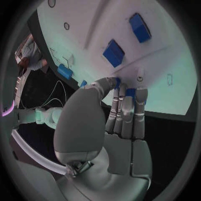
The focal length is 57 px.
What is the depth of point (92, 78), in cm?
17.2
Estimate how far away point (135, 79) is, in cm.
9.4
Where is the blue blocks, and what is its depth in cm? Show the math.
Location: (114, 53)
Opposite edges: (107, 45), (122, 62)
Apparent size = √((122 − 107)² + (62 − 45)²) = 23 px
True size ≈ 2.2 cm
Depth = focal length × true size ÷ apparent size = 57 × 2.2 ÷ 23 = 5.5 cm
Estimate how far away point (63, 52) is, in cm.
10.4
